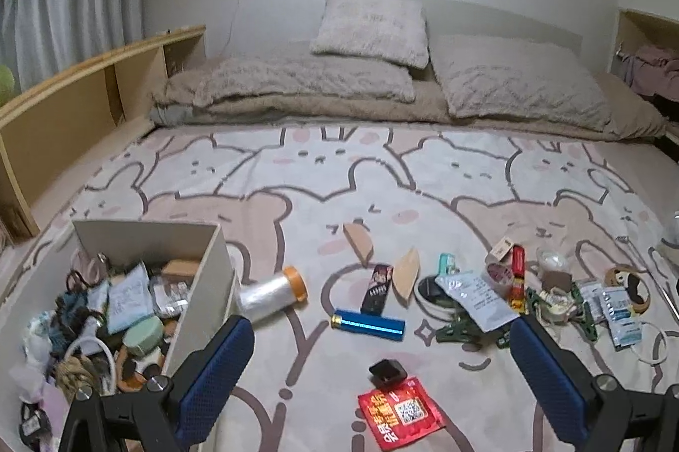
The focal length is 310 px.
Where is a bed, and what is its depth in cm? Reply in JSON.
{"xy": [482, 188], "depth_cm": 59.1}
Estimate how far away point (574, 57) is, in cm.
93.2
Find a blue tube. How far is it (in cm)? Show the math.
Location: (368, 325)
Edge pixels: (330, 317), (404, 331)
Apparent size = √((404 − 330)² + (331 − 317)²) = 75 px
Physical size ≈ 8.6 cm
Depth = focal length × physical size ÷ apparent size = 310 × 8.6 ÷ 75 = 35.5 cm
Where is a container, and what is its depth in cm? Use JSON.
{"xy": [202, 288], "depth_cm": 24.5}
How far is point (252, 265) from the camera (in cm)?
41.3
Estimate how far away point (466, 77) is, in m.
0.864
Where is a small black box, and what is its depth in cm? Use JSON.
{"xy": [388, 372], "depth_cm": 27.4}
